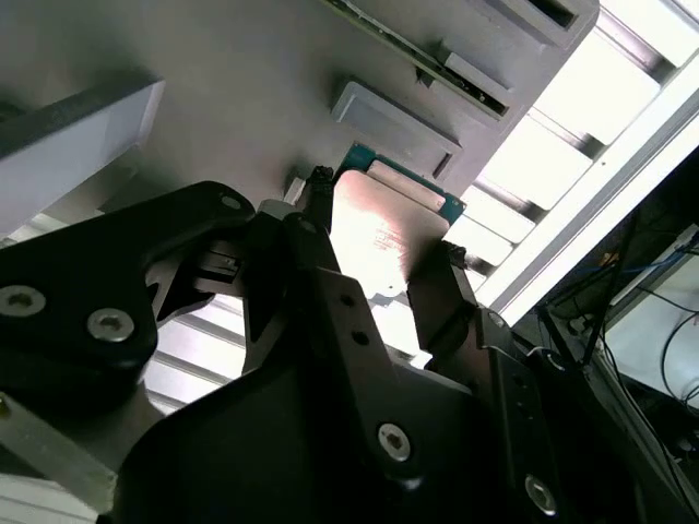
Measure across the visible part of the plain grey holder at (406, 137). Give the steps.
Real span ≈ 5.6 cm
Edge pixels: (340, 97), (451, 166)
Span in pixels = √((451 - 340)² + (166 - 97)²) = 131 px
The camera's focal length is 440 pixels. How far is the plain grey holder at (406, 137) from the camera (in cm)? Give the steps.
Depth = focal length × real span / span in pixels = 440 × 5.6 / 131 = 18.8 cm
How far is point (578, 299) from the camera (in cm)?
120.3
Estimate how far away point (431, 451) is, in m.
0.065
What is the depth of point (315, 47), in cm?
17.5
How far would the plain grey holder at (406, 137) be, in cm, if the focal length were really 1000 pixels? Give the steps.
Depth = focal length × real span / span in pixels = 1000 × 5.6 / 131 = 42.7 cm
